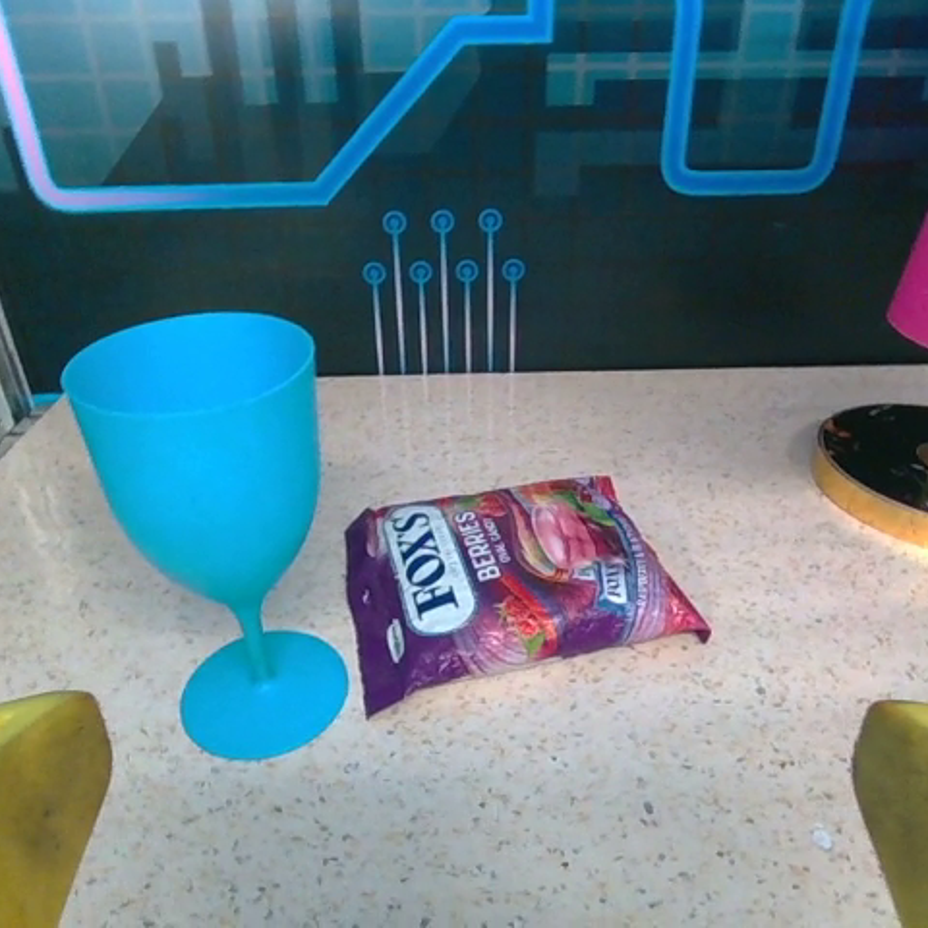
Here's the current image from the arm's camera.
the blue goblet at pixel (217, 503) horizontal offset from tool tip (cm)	left 9
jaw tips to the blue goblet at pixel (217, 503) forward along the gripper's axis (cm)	14
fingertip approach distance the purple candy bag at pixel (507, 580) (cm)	23
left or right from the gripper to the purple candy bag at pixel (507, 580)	right
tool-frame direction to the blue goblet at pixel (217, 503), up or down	down
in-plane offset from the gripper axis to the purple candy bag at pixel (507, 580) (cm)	right 1 and down 14
